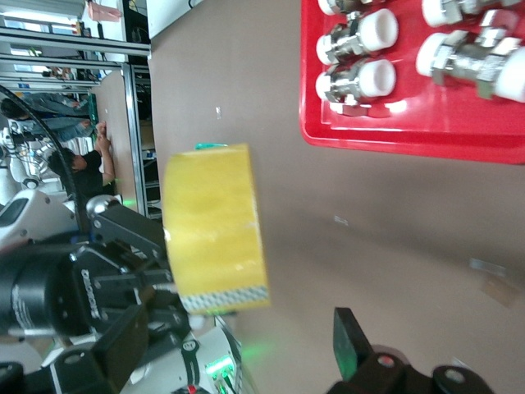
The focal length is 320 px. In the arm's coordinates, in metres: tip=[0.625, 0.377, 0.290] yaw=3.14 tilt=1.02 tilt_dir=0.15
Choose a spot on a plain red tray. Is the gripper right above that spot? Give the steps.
Plain red tray: pixel (425, 119)
Where the gripper would land: (500, 217)
Error right in the image ≈ -0.089 m
Error up in the image ≈ 0.097 m
Image right, in the arm's axes = (cos(yaw), sin(yaw)) = (cos(3.14), sin(3.14)) = (-1.000, 0.002)
Image up, in the arm's axes = (-sin(yaw), cos(yaw)) = (-0.002, -1.000)
Move = error right × image right + error up × image up = -0.089 × (-1.000, 0.002) + 0.097 × (-0.002, -1.000) = (0.089, -0.097) m
Goal = tip + move = (0.625, 0.377) + (0.089, -0.097) = (0.714, 0.280) m
Length of the move = √(0.089² + (-0.097)²) = 0.132 m
Lined up (within 0.02 m)? 0.132 ≥ 0.02, so no
